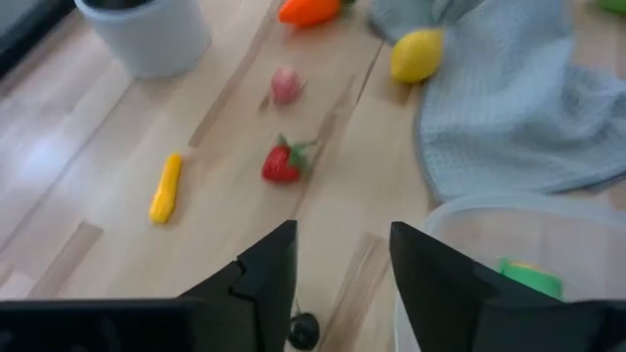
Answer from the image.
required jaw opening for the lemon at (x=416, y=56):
4.8 cm.
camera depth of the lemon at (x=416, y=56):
28.4 cm.
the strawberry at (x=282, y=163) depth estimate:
25.0 cm.
